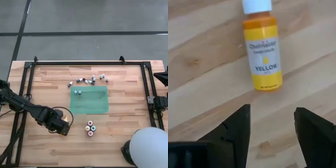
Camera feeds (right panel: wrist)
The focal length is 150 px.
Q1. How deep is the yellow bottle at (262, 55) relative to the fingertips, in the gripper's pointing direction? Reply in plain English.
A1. The yellow bottle at (262, 55) is 5.2 centimetres ahead.

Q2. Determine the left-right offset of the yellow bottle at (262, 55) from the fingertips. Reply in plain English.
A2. That's 0.9 centimetres to the left.

